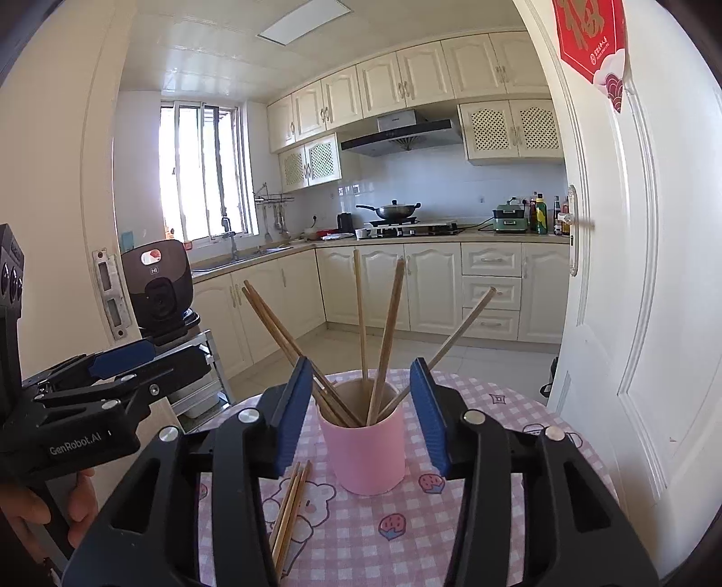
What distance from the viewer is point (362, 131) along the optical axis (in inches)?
83.07

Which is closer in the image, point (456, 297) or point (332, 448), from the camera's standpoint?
point (332, 448)

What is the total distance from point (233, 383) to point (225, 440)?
1861 mm

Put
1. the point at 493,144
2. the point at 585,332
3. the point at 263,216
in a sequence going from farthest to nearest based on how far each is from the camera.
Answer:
the point at 263,216
the point at 493,144
the point at 585,332

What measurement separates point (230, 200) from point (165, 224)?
2.257 feet

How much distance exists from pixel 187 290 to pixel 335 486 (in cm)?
80.8

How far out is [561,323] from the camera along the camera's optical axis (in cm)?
144.5

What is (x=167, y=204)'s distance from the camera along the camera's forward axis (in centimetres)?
172.7

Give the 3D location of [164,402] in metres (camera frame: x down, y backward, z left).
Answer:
(0.194, -0.381, 0.350)

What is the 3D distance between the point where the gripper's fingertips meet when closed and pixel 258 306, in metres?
0.16

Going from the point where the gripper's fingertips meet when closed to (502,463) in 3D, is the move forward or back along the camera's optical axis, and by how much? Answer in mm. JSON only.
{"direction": "back", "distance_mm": 73}

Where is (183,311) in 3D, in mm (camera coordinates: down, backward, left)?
(58, -803, 594)

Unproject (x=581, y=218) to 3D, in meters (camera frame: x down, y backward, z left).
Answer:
(-0.192, -0.527, -0.565)

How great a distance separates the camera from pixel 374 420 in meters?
0.22

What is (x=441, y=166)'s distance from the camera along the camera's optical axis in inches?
80.78

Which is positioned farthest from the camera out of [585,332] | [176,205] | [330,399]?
[176,205]

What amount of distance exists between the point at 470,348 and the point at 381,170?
167.5 centimetres

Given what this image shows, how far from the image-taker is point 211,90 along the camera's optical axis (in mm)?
1689

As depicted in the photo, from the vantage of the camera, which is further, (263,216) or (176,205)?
(263,216)

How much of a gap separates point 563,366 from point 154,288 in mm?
1291

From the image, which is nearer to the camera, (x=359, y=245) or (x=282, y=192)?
(x=359, y=245)

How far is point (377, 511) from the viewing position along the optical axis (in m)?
0.22

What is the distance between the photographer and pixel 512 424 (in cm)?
29.6

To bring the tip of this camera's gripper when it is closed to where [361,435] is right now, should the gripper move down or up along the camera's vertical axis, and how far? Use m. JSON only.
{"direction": "down", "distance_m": 0.081}

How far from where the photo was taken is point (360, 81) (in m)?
1.76

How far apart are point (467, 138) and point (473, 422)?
2.06 metres

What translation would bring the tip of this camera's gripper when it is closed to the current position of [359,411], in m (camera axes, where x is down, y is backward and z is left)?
(0.086, -0.145, 0.002)
